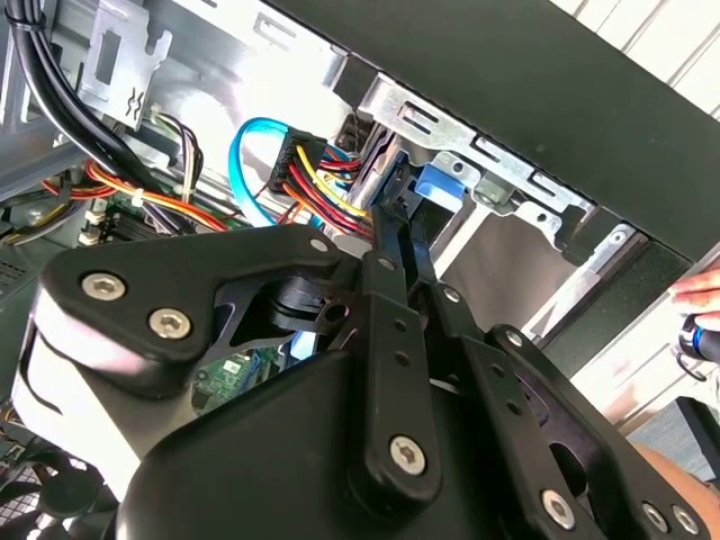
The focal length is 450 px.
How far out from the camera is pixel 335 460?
0.220 feet

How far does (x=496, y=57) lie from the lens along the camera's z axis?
0.118m

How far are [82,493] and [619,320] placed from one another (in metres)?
0.377

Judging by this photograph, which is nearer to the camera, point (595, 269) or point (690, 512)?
point (690, 512)

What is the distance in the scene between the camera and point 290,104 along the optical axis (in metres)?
0.291

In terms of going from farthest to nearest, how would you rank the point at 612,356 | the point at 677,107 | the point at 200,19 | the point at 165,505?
the point at 612,356
the point at 200,19
the point at 677,107
the point at 165,505

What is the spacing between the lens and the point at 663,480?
8.7 centimetres

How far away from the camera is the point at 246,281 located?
0.302ft

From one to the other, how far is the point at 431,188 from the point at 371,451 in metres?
0.103

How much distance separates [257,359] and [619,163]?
305 millimetres

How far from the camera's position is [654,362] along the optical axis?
384 millimetres

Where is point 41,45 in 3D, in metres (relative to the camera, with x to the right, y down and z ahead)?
(-0.115, -0.080, 0.159)

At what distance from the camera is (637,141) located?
0.127 metres

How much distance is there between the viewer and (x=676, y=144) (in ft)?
0.415

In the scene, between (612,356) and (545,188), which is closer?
(545,188)

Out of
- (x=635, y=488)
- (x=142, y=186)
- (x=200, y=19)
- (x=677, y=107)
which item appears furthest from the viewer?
(x=200, y=19)

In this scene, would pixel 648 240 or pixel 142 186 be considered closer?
pixel 648 240

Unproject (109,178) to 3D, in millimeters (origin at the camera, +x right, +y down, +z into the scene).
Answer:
(-123, -44, 218)

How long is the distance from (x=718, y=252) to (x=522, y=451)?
0.355 m

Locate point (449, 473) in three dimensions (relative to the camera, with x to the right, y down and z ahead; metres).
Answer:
(0.015, 0.034, 0.074)

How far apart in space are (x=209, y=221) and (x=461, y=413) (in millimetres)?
190

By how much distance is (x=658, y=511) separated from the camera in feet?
0.257

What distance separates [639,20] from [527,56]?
0.215 meters
